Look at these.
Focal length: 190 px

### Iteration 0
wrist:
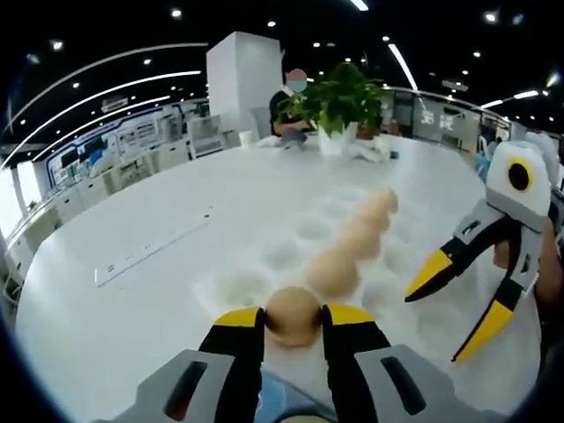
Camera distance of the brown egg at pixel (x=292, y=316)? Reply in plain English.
Maybe 3.7 inches.
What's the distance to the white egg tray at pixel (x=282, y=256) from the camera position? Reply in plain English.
Maybe 7.0 inches.
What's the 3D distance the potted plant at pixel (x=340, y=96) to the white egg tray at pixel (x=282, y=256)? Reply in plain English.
Around 19.8 inches, point to point.
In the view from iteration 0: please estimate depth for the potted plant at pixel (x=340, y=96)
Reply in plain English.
I'd estimate 18.3 inches.
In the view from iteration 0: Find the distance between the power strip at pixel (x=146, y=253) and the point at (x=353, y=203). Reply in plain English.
Approximately 12.6 inches.

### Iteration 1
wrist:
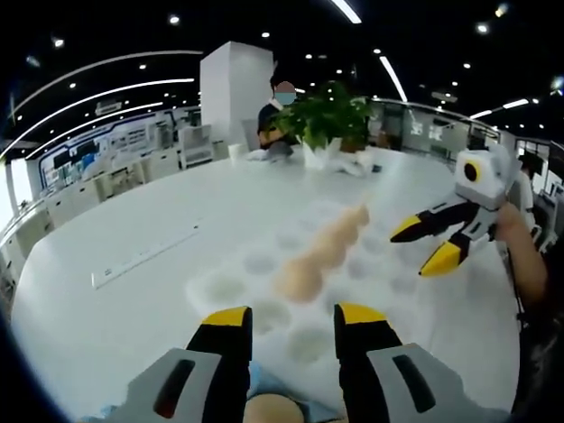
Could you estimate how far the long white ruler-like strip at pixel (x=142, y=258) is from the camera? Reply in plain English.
I'd estimate 9.9 inches.
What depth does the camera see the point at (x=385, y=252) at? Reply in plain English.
8.3 inches, roughly.
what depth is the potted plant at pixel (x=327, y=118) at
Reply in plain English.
Roughly 20.2 inches.
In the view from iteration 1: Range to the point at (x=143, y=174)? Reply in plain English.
About 88.5 inches from the camera.
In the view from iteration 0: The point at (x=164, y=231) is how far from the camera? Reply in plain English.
About 11.4 inches from the camera.

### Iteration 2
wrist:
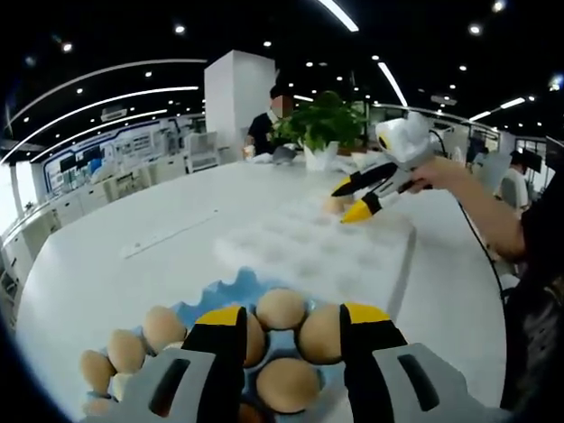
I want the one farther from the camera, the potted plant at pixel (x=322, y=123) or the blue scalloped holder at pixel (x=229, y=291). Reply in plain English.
The potted plant, by depth.
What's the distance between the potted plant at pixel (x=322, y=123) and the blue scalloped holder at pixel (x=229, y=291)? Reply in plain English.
Somewhere around 24.4 inches.
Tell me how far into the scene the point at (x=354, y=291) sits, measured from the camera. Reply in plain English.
It's 6.3 inches away.
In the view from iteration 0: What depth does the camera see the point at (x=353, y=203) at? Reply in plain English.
About 10.2 inches.
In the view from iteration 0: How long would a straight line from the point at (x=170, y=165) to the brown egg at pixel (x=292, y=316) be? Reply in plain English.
102.0 inches or so.
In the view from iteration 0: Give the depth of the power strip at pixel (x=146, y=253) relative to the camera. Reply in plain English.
Roughly 9.3 inches from the viewpoint.
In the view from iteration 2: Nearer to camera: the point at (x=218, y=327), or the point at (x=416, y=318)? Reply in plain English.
The point at (x=218, y=327), by the look of it.
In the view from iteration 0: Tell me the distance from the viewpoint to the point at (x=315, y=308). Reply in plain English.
3.9 inches or so.
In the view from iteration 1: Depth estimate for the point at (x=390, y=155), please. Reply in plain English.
42.3 inches from the camera.
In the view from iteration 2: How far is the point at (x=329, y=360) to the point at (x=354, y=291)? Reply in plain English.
Around 3.0 inches.
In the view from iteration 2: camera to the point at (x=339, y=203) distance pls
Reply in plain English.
That's 12.8 inches.
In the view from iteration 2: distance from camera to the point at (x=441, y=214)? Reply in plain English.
14.0 inches.
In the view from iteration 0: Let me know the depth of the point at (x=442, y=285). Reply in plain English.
I'd say 3.9 inches.
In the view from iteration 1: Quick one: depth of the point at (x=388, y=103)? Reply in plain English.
Approximately 185.5 inches.
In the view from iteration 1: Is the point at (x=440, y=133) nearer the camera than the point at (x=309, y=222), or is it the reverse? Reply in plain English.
The point at (x=309, y=222) is the nearer one.
